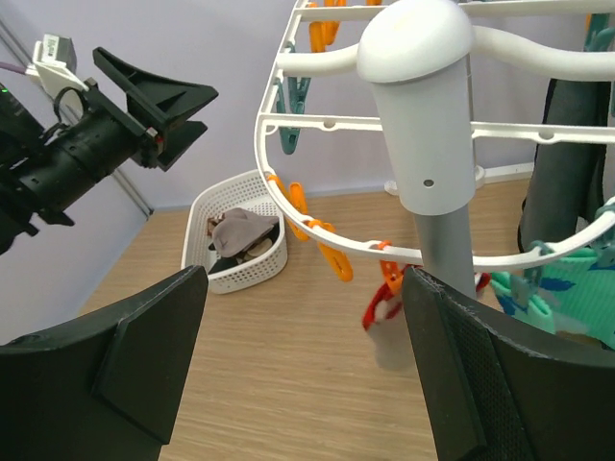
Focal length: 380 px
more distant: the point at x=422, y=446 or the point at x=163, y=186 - The point at x=163, y=186.
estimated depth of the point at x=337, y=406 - 574 millimeters.
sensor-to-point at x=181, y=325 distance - 121 millimeters.
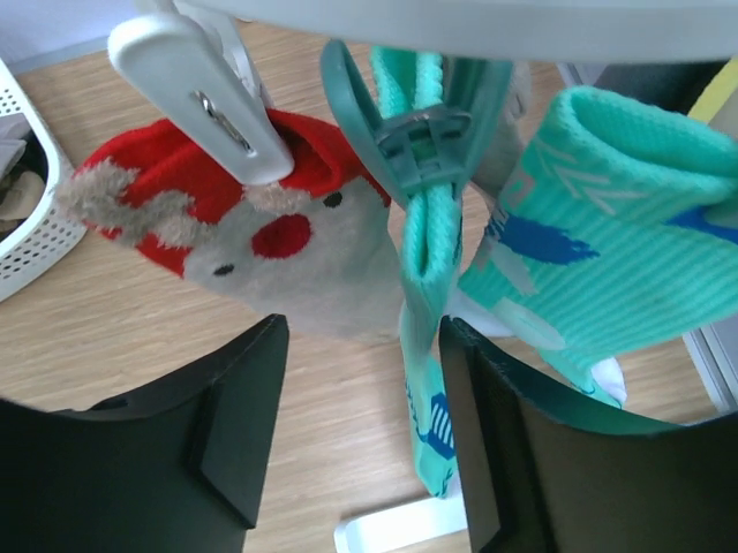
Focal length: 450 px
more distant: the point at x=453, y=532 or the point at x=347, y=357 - The point at x=347, y=357.
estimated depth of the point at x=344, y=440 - 406 millimeters.
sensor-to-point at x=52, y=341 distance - 460 millimeters.
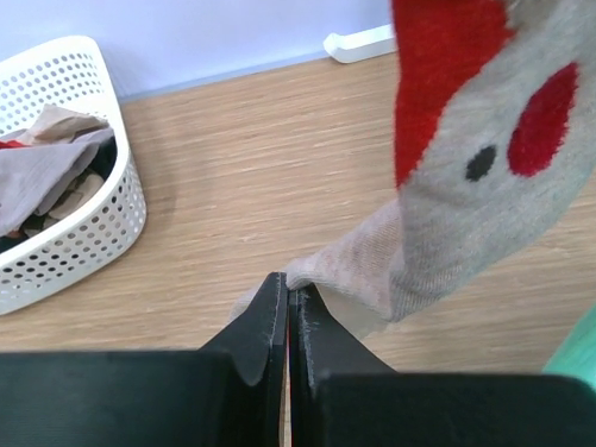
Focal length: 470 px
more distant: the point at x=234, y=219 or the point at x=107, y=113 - The point at x=107, y=113.
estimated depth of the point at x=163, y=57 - 618 millimeters.
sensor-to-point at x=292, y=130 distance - 504 millimeters.
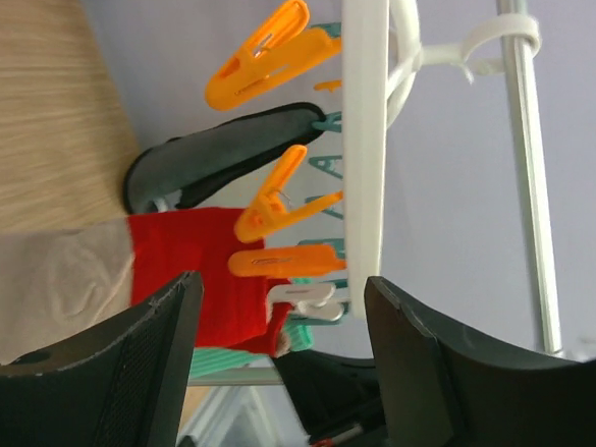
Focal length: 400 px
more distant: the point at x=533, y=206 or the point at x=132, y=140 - The point at x=132, y=140.
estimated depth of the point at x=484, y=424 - 61 millimeters.
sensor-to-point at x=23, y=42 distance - 489 millimeters.
